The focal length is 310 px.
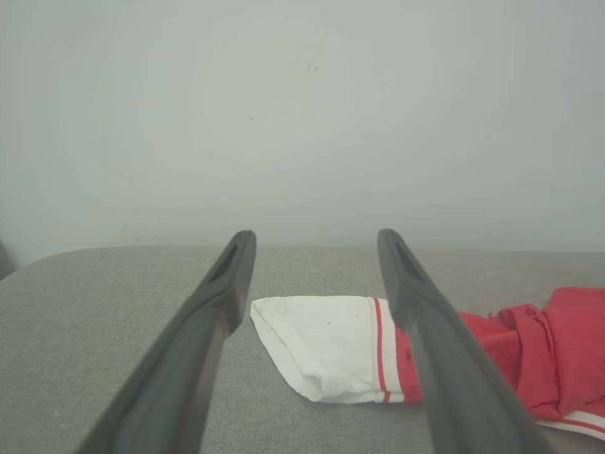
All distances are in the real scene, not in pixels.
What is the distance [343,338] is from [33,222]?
0.718m

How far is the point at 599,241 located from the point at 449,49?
60.1cm

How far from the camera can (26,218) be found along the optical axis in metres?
0.654

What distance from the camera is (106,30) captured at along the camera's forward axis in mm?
502

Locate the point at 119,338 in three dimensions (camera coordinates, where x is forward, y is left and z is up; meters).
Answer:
(0.292, 0.167, -0.102)

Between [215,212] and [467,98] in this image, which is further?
[215,212]

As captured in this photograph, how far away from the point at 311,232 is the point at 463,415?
0.608 m

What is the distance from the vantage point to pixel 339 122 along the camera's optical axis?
22.16 inches

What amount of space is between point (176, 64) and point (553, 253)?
2.309ft

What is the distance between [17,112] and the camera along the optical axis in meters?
0.559

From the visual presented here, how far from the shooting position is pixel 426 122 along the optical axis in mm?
561

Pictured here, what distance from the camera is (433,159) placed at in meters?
0.591

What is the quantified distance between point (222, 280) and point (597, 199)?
88.0 centimetres

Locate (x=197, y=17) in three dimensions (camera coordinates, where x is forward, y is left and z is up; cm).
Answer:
(49.4, 17.1, 33.9)

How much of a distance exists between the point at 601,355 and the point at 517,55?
1.748ft

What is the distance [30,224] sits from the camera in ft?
2.168

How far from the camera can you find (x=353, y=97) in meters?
0.544

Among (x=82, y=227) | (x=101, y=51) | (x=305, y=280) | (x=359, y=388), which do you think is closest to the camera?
(x=359, y=388)

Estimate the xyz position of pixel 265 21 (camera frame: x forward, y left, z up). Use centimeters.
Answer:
(49.5, 6.1, 33.9)

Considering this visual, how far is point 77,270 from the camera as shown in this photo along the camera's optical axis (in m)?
0.406

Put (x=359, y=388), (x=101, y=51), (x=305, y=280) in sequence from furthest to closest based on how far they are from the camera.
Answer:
(x=101, y=51), (x=305, y=280), (x=359, y=388)

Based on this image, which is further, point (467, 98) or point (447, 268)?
point (467, 98)

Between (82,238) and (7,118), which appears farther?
(82,238)
